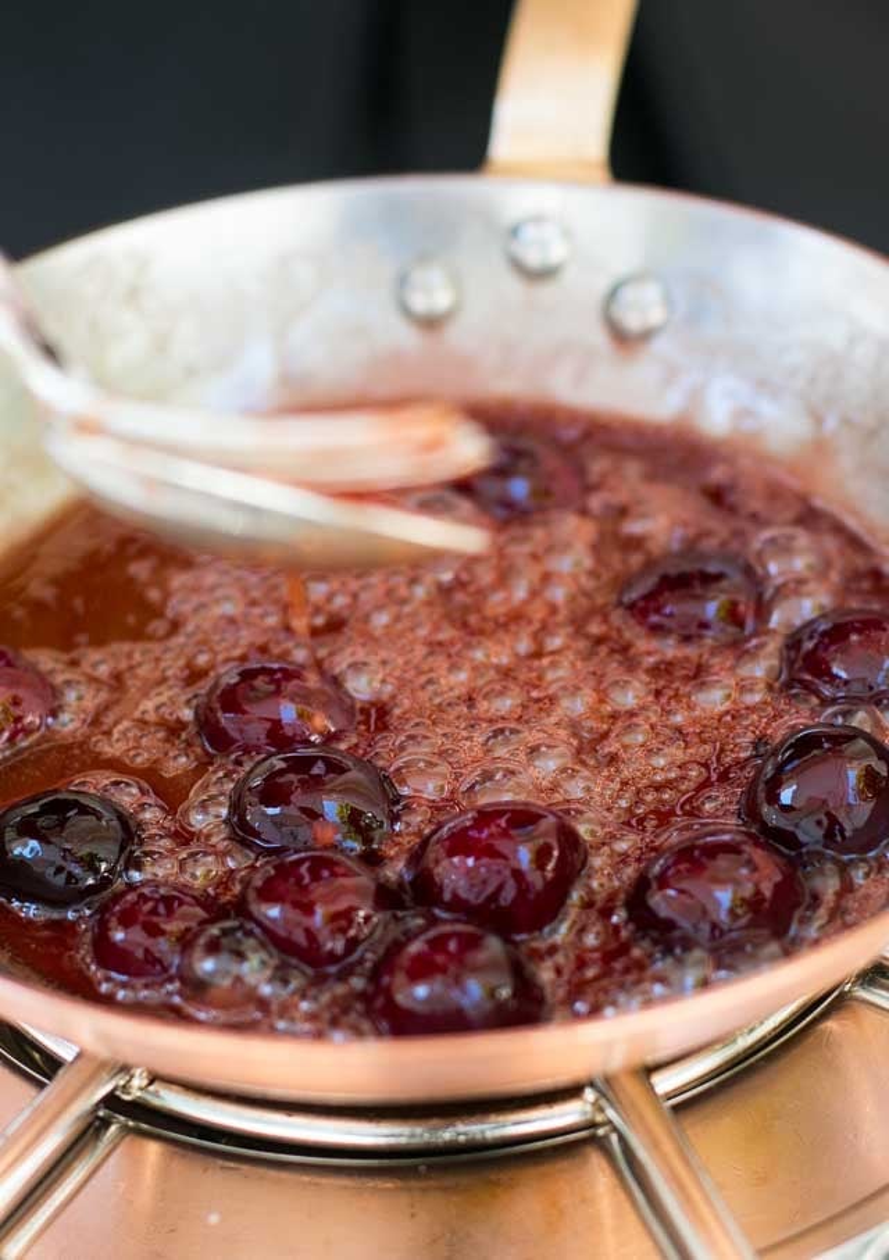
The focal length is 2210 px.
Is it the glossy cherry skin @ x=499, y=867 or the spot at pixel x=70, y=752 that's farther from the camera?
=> Between the glossy cherry skin @ x=499, y=867 and the spot at pixel x=70, y=752, the greater distance from the camera belongs to the spot at pixel x=70, y=752.
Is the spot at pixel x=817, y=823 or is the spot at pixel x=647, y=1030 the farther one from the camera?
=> Between the spot at pixel x=817, y=823 and the spot at pixel x=647, y=1030, the object deeper in the scene is the spot at pixel x=817, y=823.
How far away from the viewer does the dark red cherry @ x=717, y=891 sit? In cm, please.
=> The dark red cherry @ x=717, y=891 has a depth from the camera of 28.6 cm.
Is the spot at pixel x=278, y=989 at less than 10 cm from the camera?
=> no
